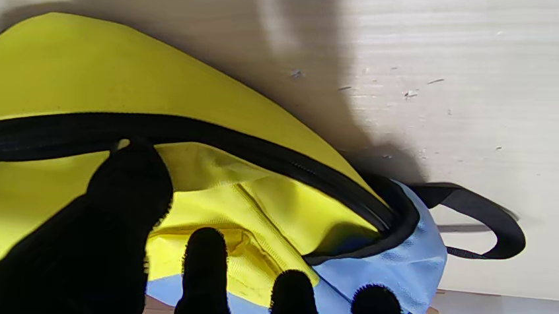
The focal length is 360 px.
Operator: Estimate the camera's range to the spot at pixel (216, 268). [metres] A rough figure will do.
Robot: Along the camera's viewing axis, the spot at pixel (216, 268) is 0.13 m out.
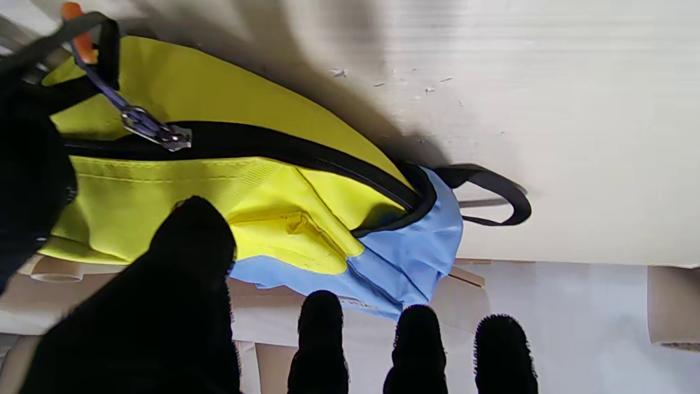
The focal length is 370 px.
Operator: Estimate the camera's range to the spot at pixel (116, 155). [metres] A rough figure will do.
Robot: Along the camera's viewing axis, the spot at pixel (116, 155) is 0.16 m out.
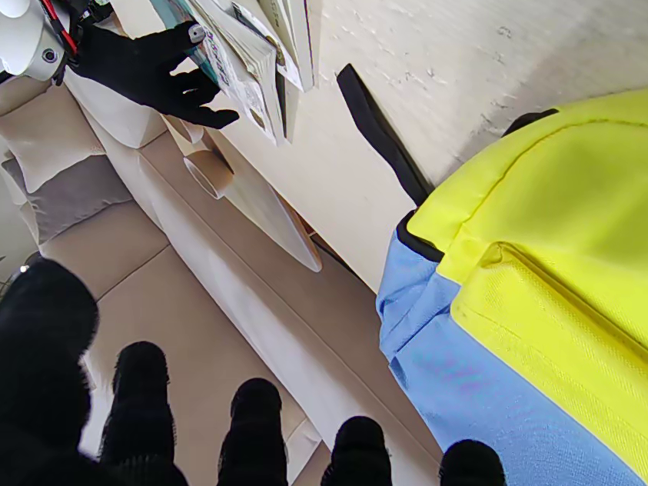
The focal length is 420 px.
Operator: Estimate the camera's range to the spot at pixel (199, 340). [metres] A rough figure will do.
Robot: Along the camera's viewing axis, the spot at pixel (199, 340) is 0.61 m out.
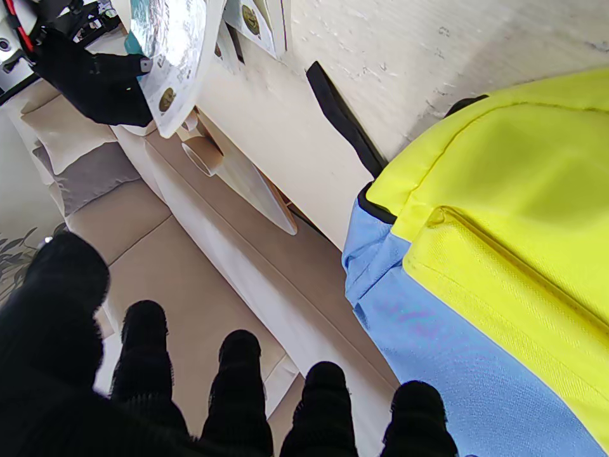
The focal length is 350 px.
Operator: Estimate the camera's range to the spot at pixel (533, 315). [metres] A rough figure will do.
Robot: Along the camera's viewing axis, the spot at pixel (533, 315) is 0.21 m out.
